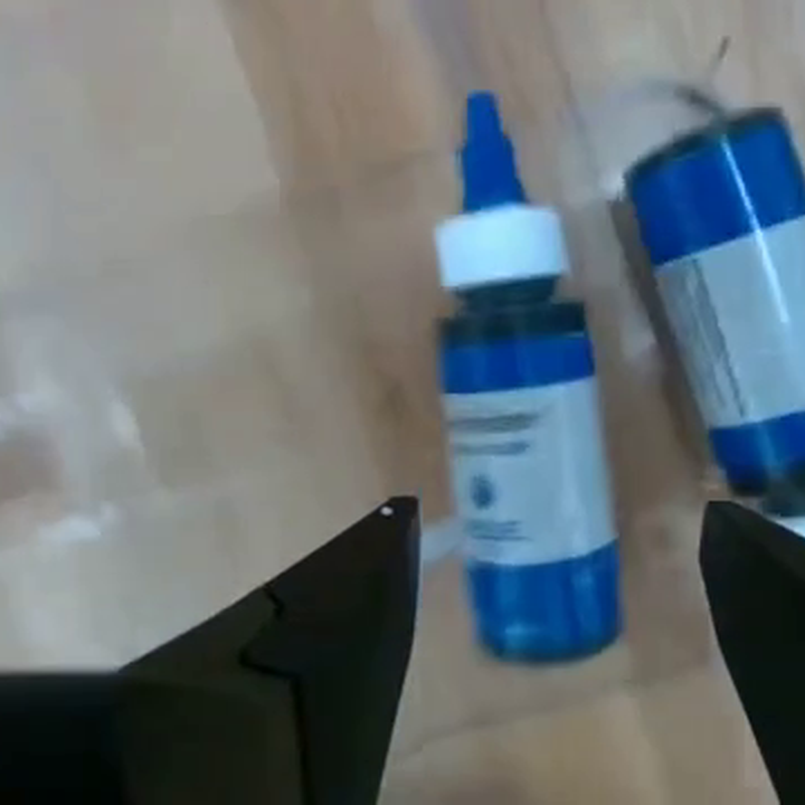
1. Give the two-axis move, ignoring depth, that centers the gripper on the blue food-colour bottle seen at (517, 347).
6 millimetres left, then 13 millimetres up
2. Estimate the camera's range to the blue food-colour bottle seen at (517, 347).
About 155 millimetres
